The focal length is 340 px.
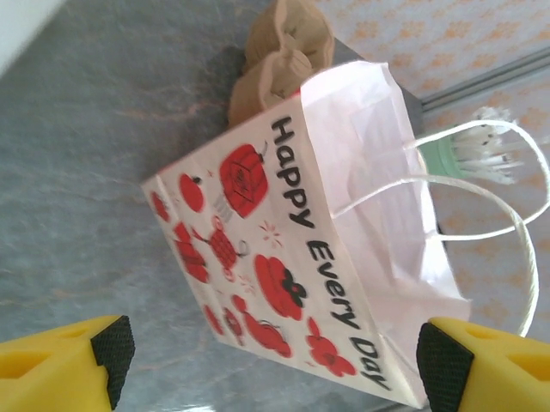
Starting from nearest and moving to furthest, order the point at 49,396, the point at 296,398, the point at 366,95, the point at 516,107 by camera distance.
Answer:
the point at 49,396 < the point at 366,95 < the point at 296,398 < the point at 516,107

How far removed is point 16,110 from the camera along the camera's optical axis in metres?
0.319

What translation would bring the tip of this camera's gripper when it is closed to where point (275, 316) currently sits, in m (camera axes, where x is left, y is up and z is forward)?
(-0.003, -0.055, 0.181)

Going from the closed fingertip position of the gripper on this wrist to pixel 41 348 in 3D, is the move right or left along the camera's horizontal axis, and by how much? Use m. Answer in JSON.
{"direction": "left", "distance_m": 0.050}

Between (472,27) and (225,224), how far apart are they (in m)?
0.720

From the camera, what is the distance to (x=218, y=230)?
29.1cm

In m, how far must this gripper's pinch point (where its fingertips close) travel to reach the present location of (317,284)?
0.125

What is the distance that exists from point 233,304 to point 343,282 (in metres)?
0.164

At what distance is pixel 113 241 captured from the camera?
0.357 metres

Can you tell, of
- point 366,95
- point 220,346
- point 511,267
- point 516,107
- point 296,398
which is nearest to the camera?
point 366,95

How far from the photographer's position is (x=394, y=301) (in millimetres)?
261

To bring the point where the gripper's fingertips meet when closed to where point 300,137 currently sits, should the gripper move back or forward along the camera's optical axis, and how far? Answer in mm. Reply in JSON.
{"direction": "forward", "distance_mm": 97}

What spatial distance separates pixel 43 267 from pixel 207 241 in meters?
0.156

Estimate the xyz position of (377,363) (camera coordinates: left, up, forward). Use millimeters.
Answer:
(-66, -96, 206)

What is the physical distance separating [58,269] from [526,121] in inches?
37.05

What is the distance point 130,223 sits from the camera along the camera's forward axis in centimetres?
37.1

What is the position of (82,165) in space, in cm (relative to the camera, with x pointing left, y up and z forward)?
(19.5, 4.3, 34.9)

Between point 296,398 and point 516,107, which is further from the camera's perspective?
point 516,107

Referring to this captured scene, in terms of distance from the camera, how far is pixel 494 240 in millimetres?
774

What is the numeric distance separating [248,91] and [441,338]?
361 mm

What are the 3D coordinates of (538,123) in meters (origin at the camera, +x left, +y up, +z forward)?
(-0.598, 0.187, 0.749)

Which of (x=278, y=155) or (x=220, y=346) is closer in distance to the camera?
(x=278, y=155)

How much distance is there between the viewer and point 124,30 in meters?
0.400

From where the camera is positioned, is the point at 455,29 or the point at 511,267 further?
the point at 511,267

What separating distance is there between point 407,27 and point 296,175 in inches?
26.18

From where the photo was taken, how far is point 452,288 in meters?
0.267

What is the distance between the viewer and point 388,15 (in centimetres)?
66.3
